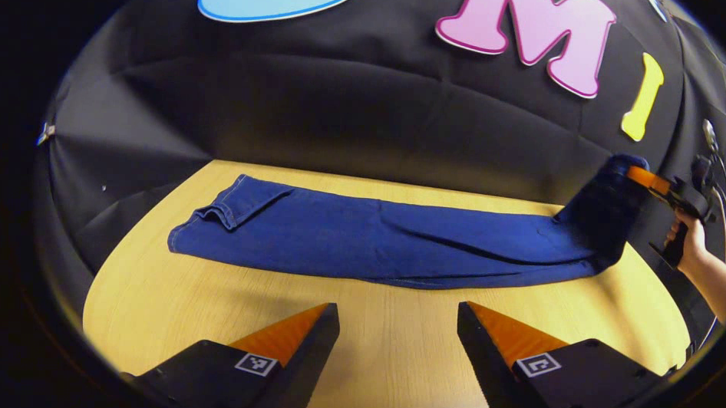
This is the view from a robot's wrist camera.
The distance from the camera to the cuffs seen at [222, 215] is 34.0 cm.
The estimated depth of the black cloth wall seen at [386, 108] from the camera is 35.7 cm.
The depth of the point at [398, 292] is 29.4 cm.
Depth comparison of the point at [469, 168] and the point at [422, 259]: the farther is the point at [469, 168].
The point at [483, 301] has a depth from the camera of 28.3 cm.
The camera is separated from the point at [504, 250] by 35.4 cm.
By my estimate, the point at [343, 215] is 40.0 cm from the camera.
The estimated depth of the point at [559, 162] from the camera is 39.3 cm.
